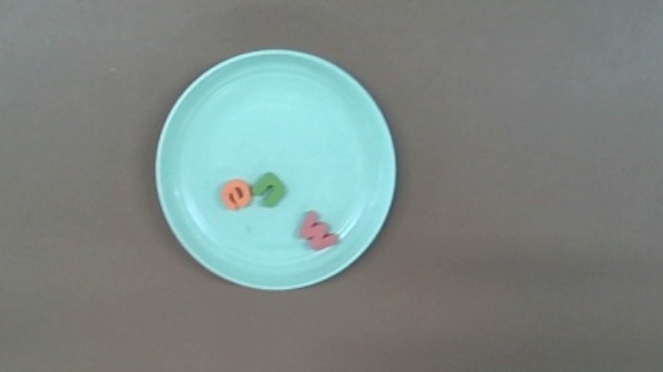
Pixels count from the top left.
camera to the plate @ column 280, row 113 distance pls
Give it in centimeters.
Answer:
The plate @ column 280, row 113 sits about 53.5 cm away.
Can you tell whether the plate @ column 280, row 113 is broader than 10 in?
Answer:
No.
